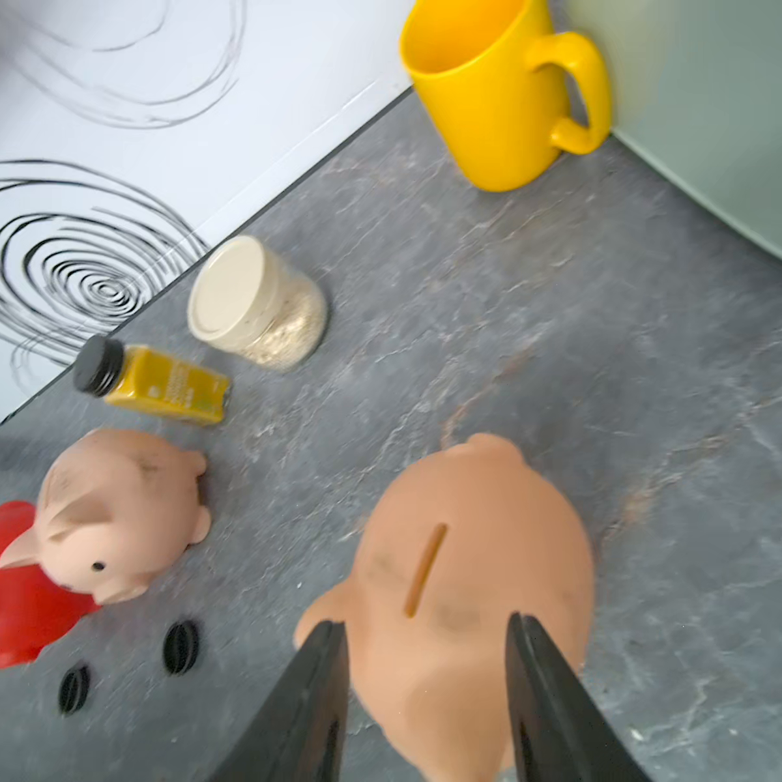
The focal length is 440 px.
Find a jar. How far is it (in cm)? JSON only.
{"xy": [257, 313], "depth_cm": 30.2}
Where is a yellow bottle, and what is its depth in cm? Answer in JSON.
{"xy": [144, 381], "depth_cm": 33.2}
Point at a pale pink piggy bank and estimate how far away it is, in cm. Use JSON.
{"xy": [122, 514], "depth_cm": 30.1}
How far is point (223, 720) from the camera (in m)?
0.306
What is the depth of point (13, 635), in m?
0.346
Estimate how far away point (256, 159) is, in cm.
45.6
